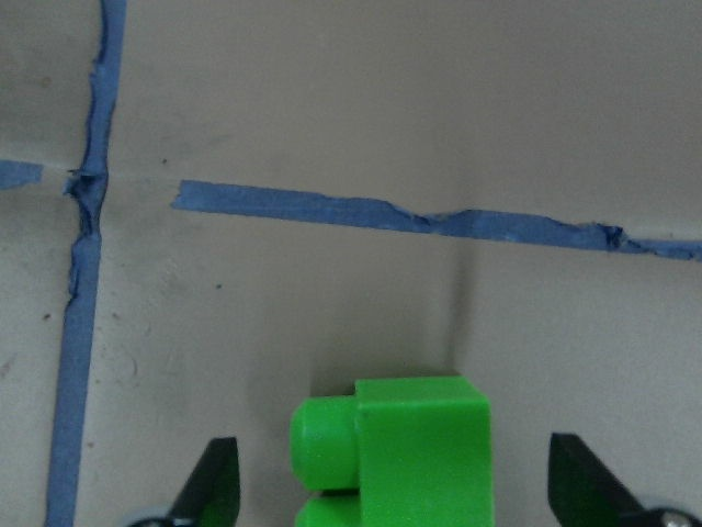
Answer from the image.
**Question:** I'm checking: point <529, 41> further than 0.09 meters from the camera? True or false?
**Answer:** true

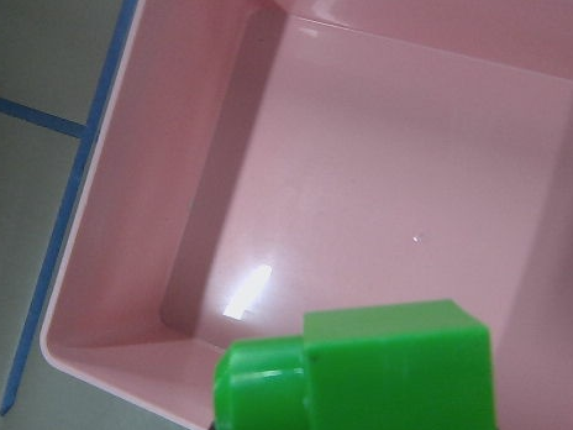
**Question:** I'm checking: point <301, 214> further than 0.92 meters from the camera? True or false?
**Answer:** false

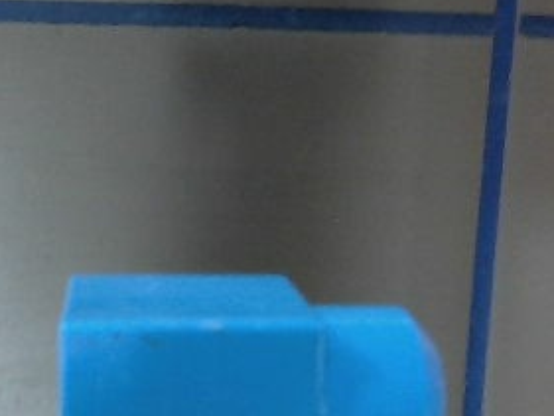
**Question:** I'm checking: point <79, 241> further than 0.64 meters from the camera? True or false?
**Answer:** false

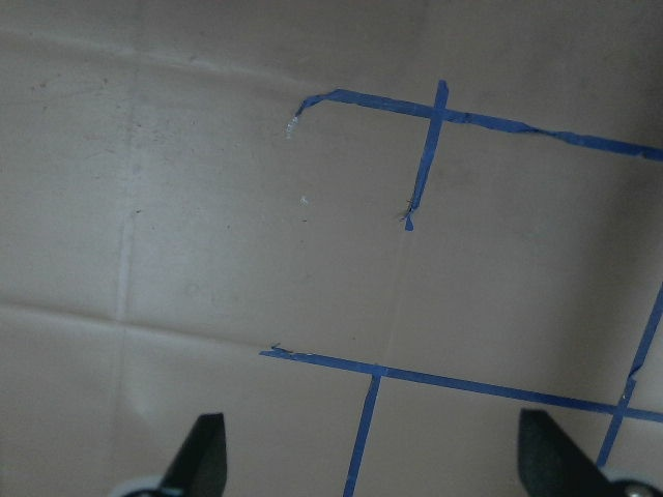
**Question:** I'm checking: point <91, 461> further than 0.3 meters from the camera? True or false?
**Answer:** true

